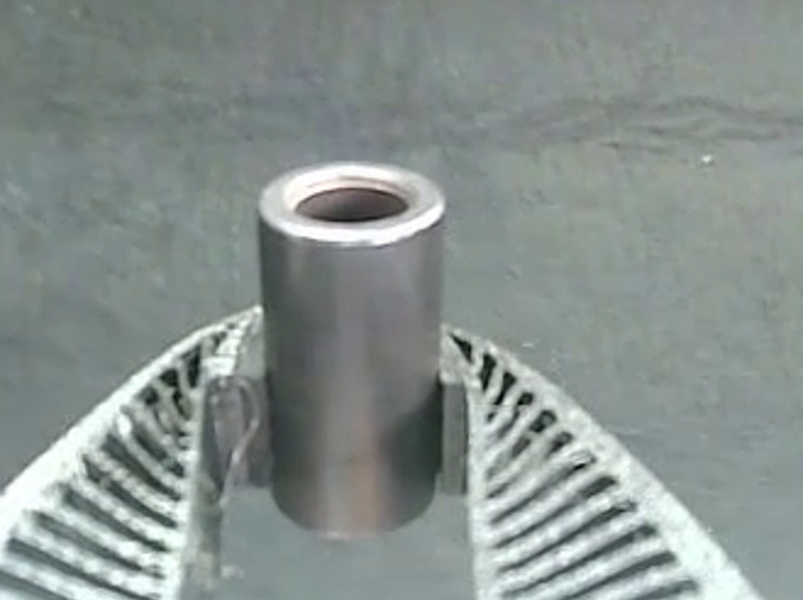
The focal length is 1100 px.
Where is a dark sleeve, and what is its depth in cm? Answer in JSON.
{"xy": [355, 289], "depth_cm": 10.9}
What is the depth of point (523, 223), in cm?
25.1
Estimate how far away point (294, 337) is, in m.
0.113
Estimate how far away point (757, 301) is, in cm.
25.4
